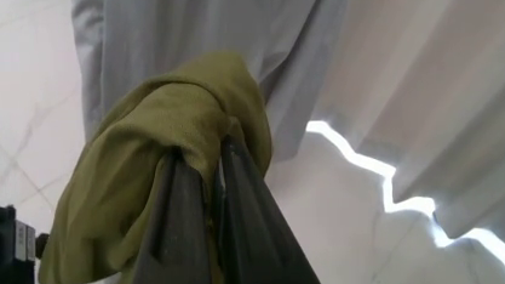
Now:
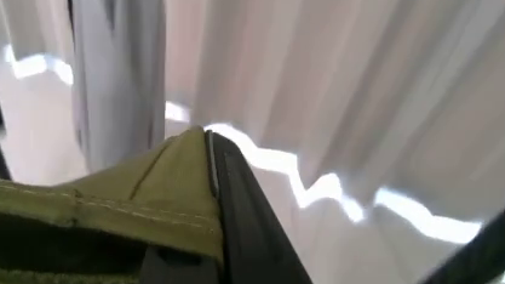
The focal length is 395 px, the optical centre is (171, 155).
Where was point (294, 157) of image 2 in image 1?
[393, 169]
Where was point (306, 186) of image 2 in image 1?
[396, 200]
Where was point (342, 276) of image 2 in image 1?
out of view
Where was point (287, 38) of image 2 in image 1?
[420, 39]
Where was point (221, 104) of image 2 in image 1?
[327, 95]
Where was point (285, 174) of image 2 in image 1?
[375, 181]
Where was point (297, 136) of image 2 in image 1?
[400, 146]
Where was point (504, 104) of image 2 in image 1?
out of view
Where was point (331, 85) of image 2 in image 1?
[455, 100]
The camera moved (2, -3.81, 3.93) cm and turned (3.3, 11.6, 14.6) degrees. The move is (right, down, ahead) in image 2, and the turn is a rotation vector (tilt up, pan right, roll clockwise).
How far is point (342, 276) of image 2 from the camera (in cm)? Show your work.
In image 1: out of view, so can't triangulate
Depth by eye ~ 106.5 cm
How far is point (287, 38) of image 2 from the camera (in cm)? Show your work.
In image 1: (420, 39)
Lens distortion: small
With the camera's turn undone = (420, 39) rotated by (-3.3, -11.6, -14.6) degrees = (288, 29)
Parallax in y = 29 - 38 = -9 px, too small to triangulate
Depth by eye ~ 100.7 cm
